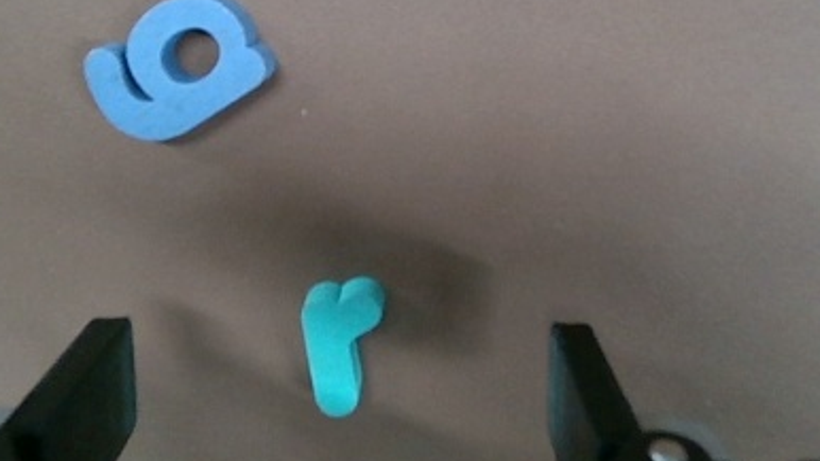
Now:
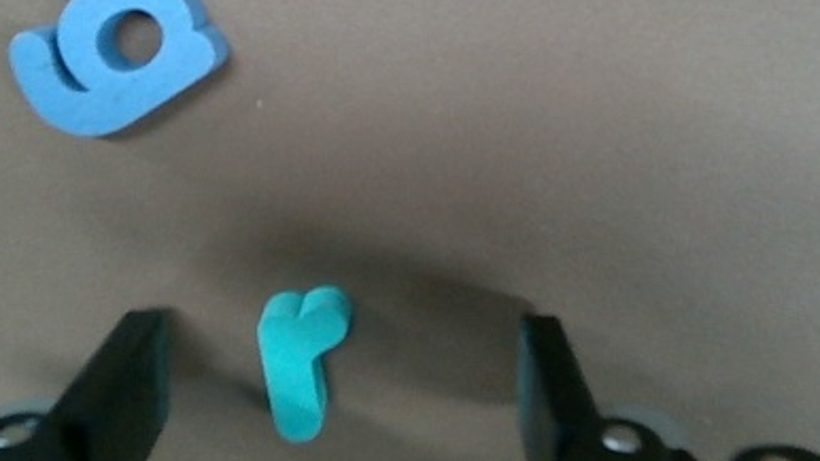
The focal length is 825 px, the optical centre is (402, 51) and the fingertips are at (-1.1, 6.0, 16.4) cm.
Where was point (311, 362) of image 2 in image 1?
[348, 344]
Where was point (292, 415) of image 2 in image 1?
[331, 392]
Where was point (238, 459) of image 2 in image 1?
[282, 432]
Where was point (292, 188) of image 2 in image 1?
[332, 187]
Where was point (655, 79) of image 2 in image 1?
[659, 91]
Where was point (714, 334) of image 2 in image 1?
[715, 323]
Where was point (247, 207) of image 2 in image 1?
[292, 204]
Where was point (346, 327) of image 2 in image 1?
[380, 313]
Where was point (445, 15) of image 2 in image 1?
[469, 34]
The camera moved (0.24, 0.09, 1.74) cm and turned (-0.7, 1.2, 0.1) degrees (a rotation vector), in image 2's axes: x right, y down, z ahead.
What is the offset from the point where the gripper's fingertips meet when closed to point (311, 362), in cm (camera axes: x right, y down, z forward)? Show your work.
Match in image 1: (348, 344)
Lens distortion: small
Corrected for the turn = (348, 344) rotated by (0.7, -1.2, -0.1) degrees = (331, 333)
Parallax in y = 333 - 362 = -29 px
Pixels from centre = 333 - 51 = 282 px
Depth = (focal length × move down - pixels from centre × move ahead) / parallax = (825 × 0.09 - 282 × 1.74) / (-29) = (74.25 - 490.68) / (-29) = -416.43 / (-29) = 14.4 cm
Right of the camera = (x - centre x) × depth / focal length = (311 - 402) × 14.4 / 825 = -1.6 cm
Down from the camera = (y - centre y) × depth / focal length = (362 - 51) × 14.4 / 825 = 5.4 cm
Offset = (right, down, depth) - fingertips = (-1.6, 5.4, 14.4) - (-1.1, 6.0, 16.4) = (-0.5, -0.6, -2.0) cm
Would closing now pinch that exact spot? yes
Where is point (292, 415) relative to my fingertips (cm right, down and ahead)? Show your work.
Match in image 1: (331, 392)
Lens distortion: small
Corrected for the turn = (331, 392) rotated by (0.7, -1.2, -0.1) degrees = (315, 381)
Parallax in y = 381 - 415 = -34 px
Pixels from centre = 381 - 51 = 330 px
Depth = (focal length × move down - pixels from centre × move ahead) / parallax = (825 × 0.09 - 330 × 1.74) / (-34) = (74.25 - 574.2) / (-34) = -499.95 / (-34) = 14.7 cm
Right of the camera = (x - centre x) × depth / focal length = (292 - 402) × 14.7 / 825 = -2.0 cm
Down from the camera = (y - centre y) × depth / focal length = (415 - 51) × 14.7 / 825 = 6.5 cm
Offset = (right, down, depth) - fingertips = (-2.0, 6.5, 14.7) - (-1.1, 6.0, 16.4) = (-0.9, 0.5, -1.7) cm
Would closing now pinch that exact spot? yes
